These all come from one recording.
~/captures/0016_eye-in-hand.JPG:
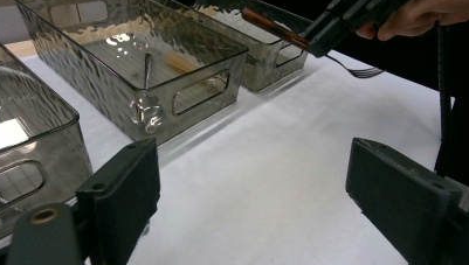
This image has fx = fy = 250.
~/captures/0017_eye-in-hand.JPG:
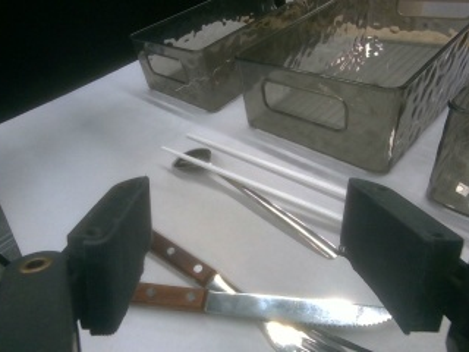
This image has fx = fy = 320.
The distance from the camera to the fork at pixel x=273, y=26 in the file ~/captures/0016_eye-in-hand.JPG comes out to 0.25m.
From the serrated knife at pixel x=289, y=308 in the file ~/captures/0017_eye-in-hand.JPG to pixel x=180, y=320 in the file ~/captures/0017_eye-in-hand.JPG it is 0.07m.
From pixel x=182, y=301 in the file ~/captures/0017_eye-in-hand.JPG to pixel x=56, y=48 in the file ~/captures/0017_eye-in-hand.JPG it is 1.20m.
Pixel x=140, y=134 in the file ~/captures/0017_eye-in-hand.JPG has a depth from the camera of 0.37m.
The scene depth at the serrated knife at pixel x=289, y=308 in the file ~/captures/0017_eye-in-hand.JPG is 0.19m.
